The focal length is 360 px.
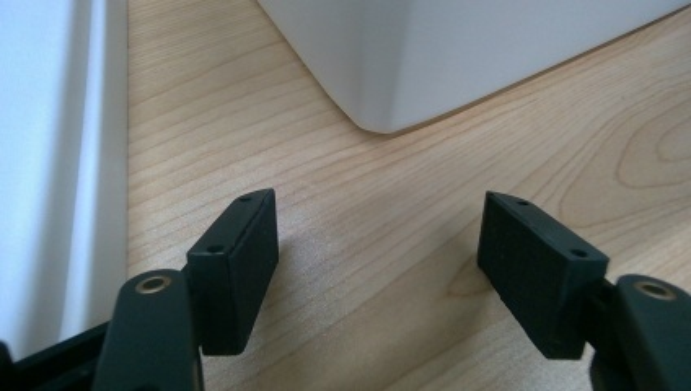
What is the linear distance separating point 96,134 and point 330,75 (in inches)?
3.02

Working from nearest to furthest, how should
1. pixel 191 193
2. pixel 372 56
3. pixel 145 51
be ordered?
1. pixel 372 56
2. pixel 191 193
3. pixel 145 51

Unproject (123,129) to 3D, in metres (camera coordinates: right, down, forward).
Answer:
(-0.080, -0.024, 0.127)

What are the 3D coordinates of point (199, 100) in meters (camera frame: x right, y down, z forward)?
(-0.058, -0.038, 0.139)

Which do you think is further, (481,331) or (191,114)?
(191,114)

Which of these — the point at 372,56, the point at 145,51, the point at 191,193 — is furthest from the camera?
the point at 145,51

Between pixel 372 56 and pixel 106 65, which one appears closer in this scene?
pixel 372 56

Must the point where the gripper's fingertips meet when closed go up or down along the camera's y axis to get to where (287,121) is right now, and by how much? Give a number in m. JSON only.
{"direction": "up", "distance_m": 0.036}

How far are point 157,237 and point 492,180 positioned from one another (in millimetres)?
112

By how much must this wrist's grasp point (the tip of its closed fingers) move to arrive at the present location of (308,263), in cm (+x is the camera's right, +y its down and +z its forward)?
(-2.1, 1.3, -0.7)

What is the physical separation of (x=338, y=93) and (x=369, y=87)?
21 mm

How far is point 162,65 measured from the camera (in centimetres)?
14.8

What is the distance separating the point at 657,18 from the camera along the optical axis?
16.8 cm

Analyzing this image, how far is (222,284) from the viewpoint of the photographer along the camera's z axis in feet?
0.211

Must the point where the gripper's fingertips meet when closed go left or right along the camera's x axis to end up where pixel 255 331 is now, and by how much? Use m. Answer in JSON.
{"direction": "left", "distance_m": 0.035}

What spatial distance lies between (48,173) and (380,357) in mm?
99

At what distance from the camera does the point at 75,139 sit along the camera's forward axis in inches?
4.10

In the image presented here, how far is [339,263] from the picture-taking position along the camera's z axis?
0.107 m

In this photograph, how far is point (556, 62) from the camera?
5.69 inches

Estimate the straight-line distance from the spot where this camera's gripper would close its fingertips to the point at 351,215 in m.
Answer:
0.008

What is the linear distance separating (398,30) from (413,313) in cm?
7.6

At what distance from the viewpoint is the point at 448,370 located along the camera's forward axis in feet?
0.305

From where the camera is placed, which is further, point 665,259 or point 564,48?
point 564,48

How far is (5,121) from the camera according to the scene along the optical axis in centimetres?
9.7

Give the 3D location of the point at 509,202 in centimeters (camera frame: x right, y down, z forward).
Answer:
(3.8, 0.2, 8.2)

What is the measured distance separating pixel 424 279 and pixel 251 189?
6.3 cm

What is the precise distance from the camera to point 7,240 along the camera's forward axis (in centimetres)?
7.9
